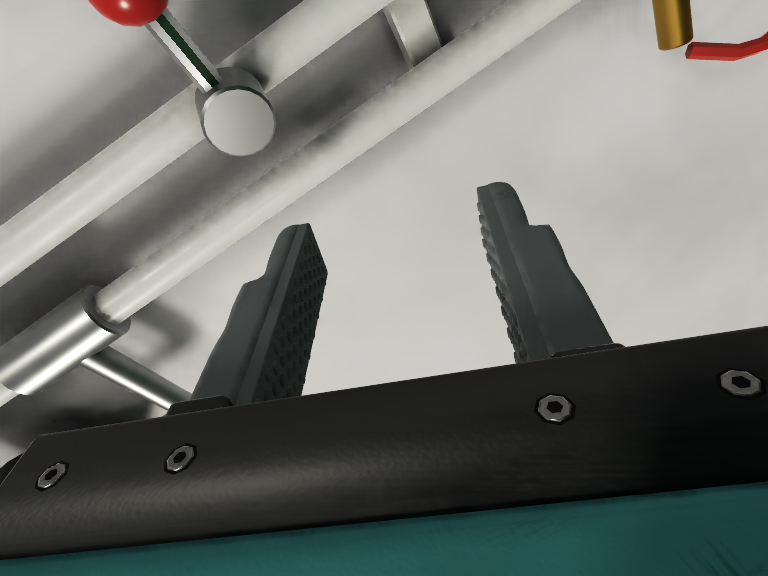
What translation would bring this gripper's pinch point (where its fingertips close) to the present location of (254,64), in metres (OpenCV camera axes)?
(-0.064, -0.085, 0.067)

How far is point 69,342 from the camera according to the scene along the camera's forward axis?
0.274m

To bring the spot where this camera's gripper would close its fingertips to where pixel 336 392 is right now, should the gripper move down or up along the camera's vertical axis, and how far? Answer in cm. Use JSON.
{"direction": "down", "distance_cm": 3.3}

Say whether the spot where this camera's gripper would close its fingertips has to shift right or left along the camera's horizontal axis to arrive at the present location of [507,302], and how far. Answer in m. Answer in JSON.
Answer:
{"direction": "right", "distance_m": 0.024}

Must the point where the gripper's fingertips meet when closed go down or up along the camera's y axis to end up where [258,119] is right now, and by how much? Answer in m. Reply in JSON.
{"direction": "up", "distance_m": 0.056}

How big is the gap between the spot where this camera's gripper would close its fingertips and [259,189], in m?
0.142

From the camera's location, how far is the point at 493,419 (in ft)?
0.193

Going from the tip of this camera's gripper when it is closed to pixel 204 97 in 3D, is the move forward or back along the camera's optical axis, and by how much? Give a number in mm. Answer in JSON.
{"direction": "forward", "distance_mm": 47}

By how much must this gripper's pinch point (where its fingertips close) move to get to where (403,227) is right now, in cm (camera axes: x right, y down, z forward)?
(1.1, -2.9, 21.8)

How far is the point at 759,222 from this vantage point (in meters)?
0.589

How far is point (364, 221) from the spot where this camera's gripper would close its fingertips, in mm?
202

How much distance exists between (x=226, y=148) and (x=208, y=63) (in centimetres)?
3.4

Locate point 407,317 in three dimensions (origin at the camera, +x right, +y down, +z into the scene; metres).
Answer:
(0.022, 0.028, 0.449)

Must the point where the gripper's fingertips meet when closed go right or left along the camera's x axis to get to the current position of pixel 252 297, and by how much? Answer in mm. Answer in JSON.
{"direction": "left", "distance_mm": 37}

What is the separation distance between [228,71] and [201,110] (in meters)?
0.023

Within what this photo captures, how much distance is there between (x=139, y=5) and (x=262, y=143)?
0.067 m

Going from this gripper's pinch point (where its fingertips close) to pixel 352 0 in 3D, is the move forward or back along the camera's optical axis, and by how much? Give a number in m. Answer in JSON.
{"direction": "forward", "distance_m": 0.063}

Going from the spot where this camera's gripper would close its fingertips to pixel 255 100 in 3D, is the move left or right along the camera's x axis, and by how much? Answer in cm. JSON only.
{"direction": "left", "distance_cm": 5.9}

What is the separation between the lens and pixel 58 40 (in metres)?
0.214

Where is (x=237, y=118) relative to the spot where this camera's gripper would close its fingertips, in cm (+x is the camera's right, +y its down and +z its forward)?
(-6.7, -5.5, 5.3)
